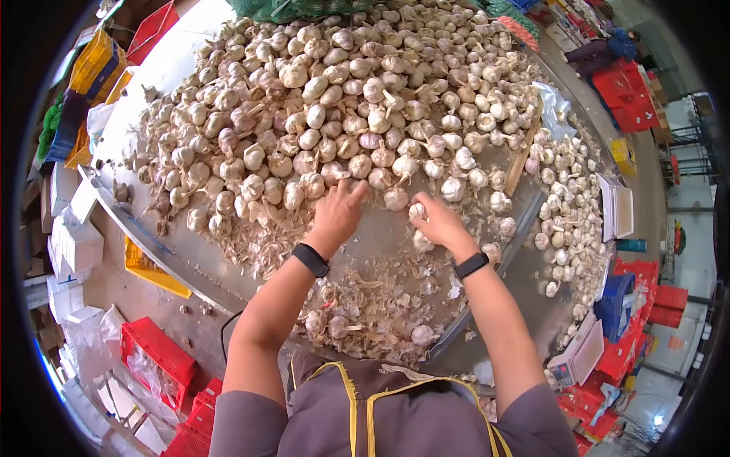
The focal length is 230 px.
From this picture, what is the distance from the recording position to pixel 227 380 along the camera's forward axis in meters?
0.20

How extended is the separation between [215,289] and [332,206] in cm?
35.7

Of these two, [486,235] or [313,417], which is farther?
[486,235]

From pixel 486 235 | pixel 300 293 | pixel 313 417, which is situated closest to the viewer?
pixel 313 417

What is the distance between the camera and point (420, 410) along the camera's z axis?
207 mm

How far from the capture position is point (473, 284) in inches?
14.28

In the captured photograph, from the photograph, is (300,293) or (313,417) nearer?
(313,417)

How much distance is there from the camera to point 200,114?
0.35 meters

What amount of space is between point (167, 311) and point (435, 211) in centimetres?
195.6

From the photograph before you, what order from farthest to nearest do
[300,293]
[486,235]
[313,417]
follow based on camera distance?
[486,235]
[300,293]
[313,417]

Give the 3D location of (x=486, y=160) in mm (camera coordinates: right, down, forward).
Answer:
(304, -194, 588)

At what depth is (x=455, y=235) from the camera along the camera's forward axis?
15.41 inches

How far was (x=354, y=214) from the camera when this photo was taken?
420 millimetres

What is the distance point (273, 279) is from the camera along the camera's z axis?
12.77 inches

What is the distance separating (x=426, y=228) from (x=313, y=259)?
216 millimetres

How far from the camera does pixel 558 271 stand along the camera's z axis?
0.62 m

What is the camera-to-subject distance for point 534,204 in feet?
1.97

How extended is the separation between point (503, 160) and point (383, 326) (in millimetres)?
568

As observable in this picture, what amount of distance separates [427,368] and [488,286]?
0.35 metres

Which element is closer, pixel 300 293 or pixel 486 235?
pixel 300 293

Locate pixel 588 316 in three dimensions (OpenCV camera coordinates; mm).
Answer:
(938, 387, 664)

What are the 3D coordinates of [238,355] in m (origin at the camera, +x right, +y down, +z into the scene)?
(-0.184, 0.165, 0.235)

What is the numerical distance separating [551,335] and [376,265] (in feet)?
2.99
